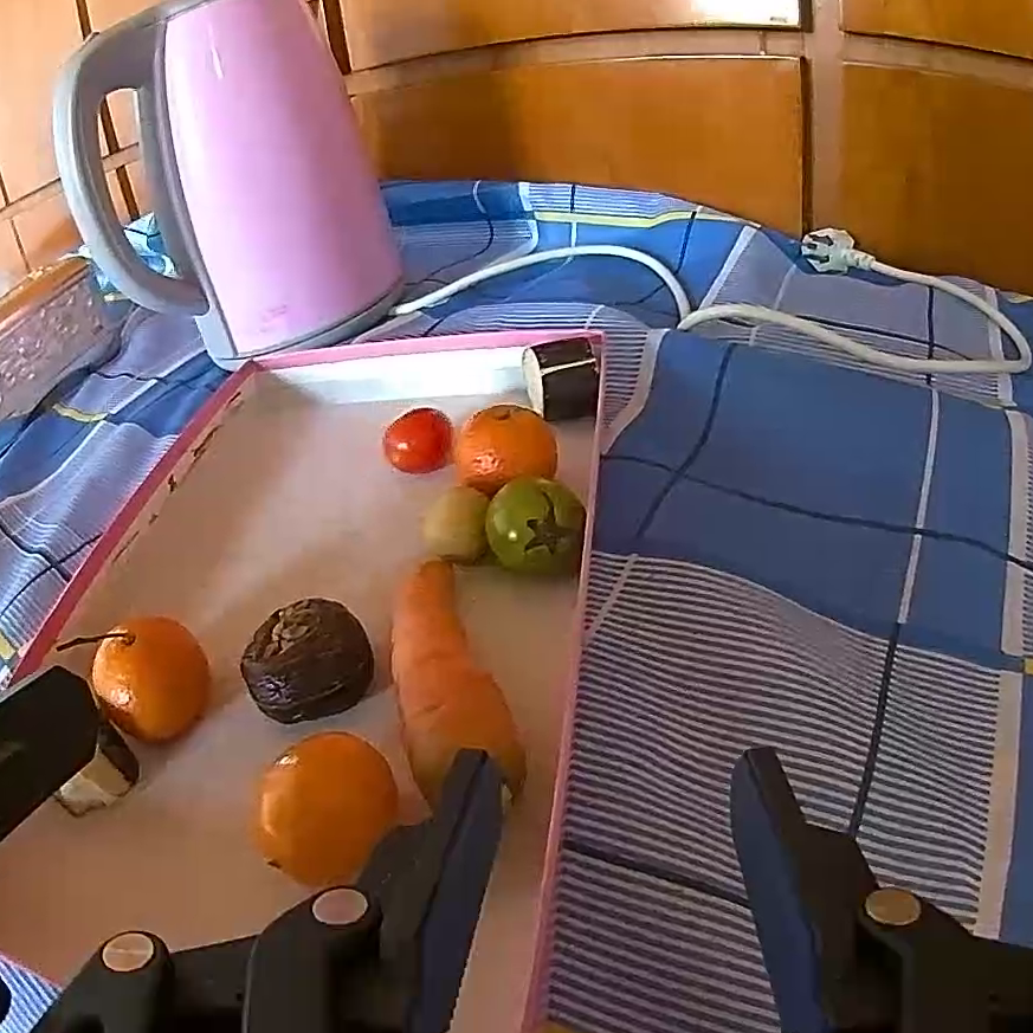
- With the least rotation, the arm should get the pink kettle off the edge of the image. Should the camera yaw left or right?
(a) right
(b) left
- a
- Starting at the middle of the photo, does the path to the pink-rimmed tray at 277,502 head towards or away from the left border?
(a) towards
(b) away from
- a
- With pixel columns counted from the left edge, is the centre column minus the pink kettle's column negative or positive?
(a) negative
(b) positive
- b
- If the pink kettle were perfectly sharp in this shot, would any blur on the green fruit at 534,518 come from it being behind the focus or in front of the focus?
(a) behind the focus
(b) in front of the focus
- b
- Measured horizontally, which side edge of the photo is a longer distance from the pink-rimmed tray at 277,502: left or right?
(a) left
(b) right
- b
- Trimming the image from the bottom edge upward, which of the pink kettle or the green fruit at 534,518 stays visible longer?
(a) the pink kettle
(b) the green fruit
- a
